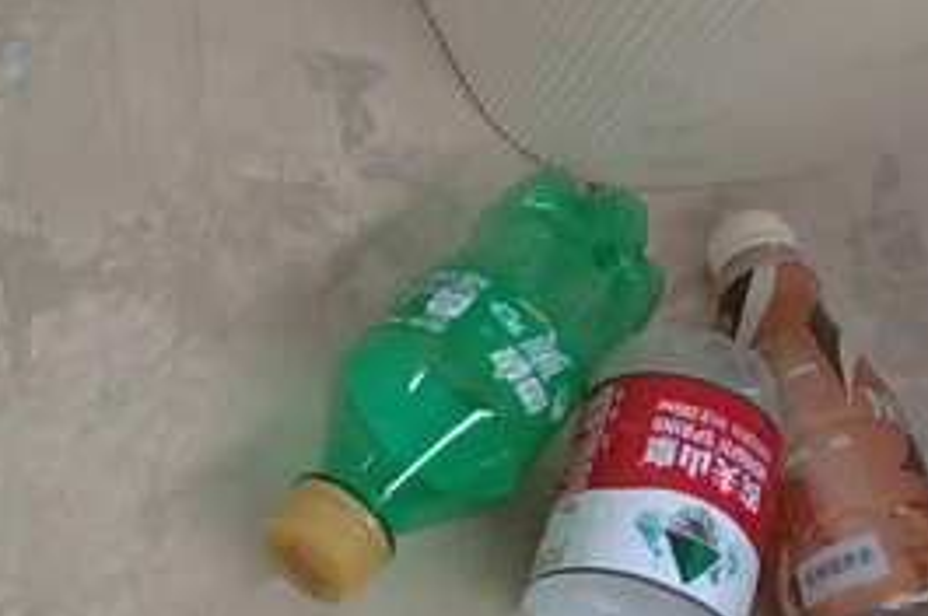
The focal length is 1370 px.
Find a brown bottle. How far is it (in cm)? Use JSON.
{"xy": [866, 540], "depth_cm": 39.9}
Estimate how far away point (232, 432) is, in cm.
39.7
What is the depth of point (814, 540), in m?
0.405
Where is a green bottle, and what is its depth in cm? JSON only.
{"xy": [460, 383], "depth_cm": 37.0}
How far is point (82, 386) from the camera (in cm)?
38.4
